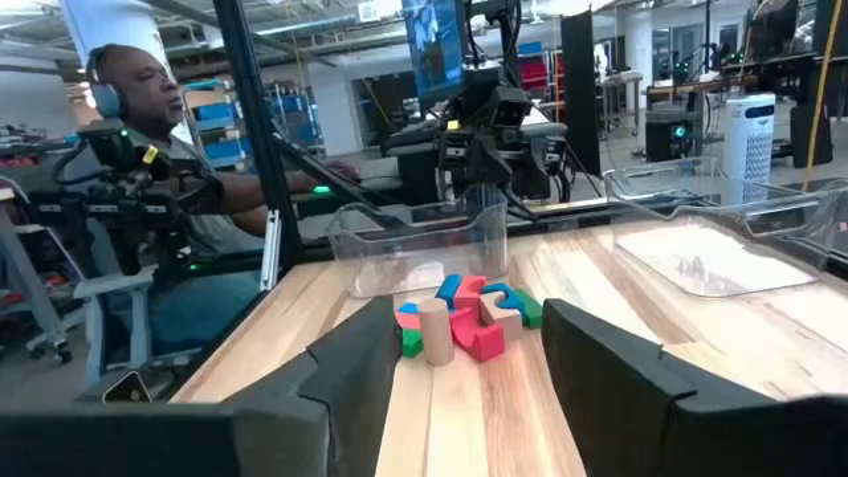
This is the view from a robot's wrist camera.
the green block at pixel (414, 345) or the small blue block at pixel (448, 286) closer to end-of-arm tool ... the green block
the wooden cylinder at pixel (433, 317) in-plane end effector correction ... 0.3 in to the left / 6.2 in down
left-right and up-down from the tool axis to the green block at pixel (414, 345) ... 1.1 in to the left / 7.8 in down
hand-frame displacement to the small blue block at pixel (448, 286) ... 0.4 in to the right / 6.8 in down / 14.1 in forward
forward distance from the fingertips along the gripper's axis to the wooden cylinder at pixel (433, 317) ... 10.3 in
